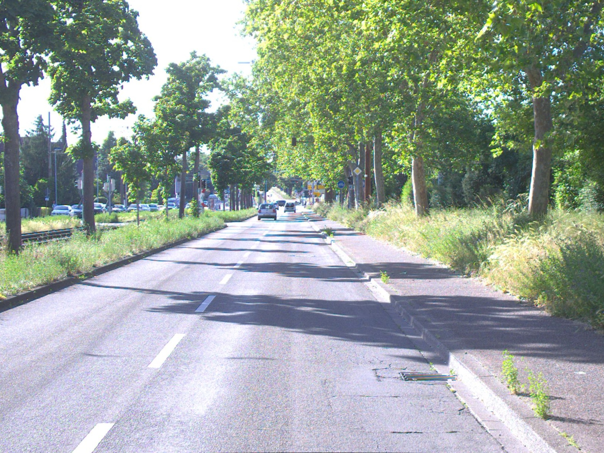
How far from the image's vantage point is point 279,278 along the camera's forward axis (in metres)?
24.5

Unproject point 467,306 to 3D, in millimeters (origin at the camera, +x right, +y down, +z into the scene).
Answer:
(2192, 1051, 17059)

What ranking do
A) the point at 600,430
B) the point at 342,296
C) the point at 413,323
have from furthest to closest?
1. the point at 342,296
2. the point at 413,323
3. the point at 600,430

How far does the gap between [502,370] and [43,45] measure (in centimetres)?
1610

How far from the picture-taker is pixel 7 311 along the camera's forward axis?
17527 mm

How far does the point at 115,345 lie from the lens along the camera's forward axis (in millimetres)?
13567

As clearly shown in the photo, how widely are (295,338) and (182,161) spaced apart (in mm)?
42316

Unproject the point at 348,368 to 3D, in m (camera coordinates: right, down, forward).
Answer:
(0.43, 1.29, 11.86)

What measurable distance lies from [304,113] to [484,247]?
5709 centimetres

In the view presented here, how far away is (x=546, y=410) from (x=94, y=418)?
3117 mm

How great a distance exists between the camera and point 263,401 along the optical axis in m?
9.86

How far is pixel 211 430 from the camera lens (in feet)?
28.1

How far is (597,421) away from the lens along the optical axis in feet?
27.2

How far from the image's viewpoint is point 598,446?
7.56m

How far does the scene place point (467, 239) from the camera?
87.9ft

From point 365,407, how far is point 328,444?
154cm

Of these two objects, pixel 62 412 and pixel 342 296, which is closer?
pixel 62 412

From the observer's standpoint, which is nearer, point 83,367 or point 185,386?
point 185,386

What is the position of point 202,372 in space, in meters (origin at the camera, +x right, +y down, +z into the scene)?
(-0.89, 1.30, 11.60)

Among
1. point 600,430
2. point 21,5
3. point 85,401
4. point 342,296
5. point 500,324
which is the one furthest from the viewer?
point 21,5

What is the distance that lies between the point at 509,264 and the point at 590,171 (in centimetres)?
2373

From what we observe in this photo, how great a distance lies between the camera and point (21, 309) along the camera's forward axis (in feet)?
58.9

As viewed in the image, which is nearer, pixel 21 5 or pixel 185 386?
pixel 185 386
